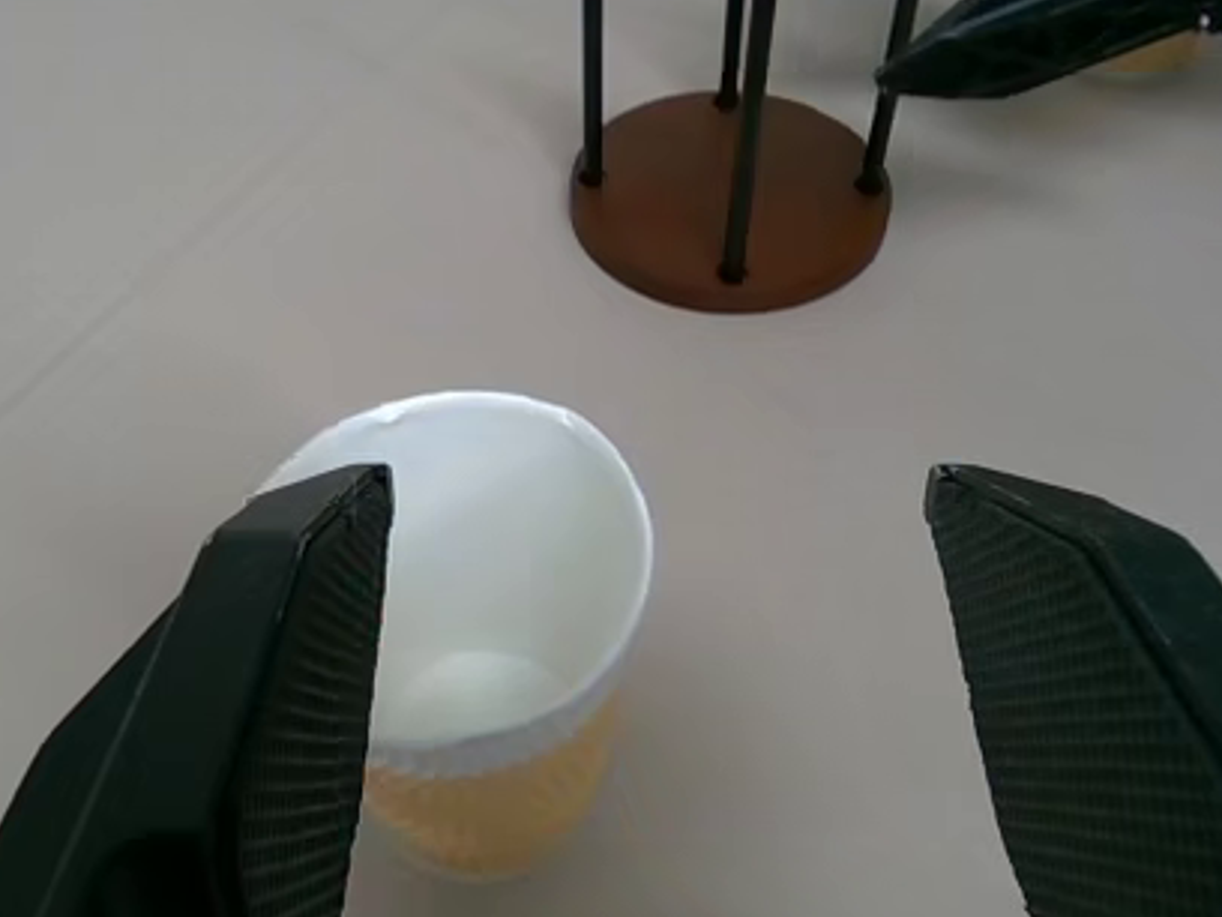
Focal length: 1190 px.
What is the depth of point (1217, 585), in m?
0.072
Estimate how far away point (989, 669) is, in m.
0.091
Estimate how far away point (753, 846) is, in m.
0.240
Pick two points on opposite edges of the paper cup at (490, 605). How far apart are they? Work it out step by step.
True size ~ 8.9 cm
Opposite edges: (422, 396), (566, 835)
Size in the image = sqrt((566 - 422)**2 + (835 - 396)**2) = 462 px
